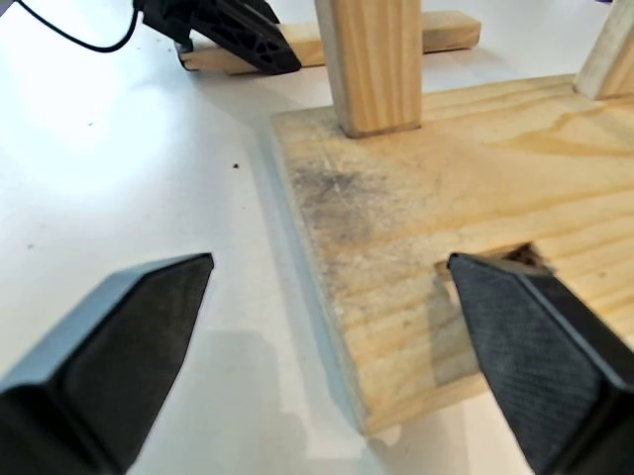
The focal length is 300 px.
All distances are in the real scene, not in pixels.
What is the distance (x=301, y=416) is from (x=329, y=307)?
0.035m

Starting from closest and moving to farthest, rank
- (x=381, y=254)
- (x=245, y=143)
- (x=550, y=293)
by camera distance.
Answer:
(x=550, y=293) → (x=381, y=254) → (x=245, y=143)

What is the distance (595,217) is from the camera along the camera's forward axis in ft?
0.396

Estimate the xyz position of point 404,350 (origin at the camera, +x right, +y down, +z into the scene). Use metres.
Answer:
(0.025, 0.030, 0.090)

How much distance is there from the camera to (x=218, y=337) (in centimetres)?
11.2

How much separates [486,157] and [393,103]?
5.2 cm

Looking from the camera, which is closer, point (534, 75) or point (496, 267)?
point (496, 267)

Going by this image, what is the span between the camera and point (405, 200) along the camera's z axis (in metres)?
0.125

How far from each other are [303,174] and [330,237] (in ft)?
0.130

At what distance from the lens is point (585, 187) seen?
0.131m

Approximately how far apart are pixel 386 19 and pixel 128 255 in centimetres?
15.3

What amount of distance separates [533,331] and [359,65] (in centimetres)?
12.8

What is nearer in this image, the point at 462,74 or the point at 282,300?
the point at 282,300

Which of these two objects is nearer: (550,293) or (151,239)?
(550,293)

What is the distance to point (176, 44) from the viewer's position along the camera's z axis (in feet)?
0.754

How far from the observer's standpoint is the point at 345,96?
0.147 meters

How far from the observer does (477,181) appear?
0.132 metres

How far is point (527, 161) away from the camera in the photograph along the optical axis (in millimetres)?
142

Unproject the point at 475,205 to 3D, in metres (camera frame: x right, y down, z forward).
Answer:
(0.063, -0.019, 0.124)

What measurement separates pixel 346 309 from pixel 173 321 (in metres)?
0.050

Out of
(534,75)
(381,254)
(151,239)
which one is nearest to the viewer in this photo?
(381,254)

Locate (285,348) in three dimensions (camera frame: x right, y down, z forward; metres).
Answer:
(-0.013, 0.035, 0.110)

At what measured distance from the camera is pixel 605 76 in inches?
6.92
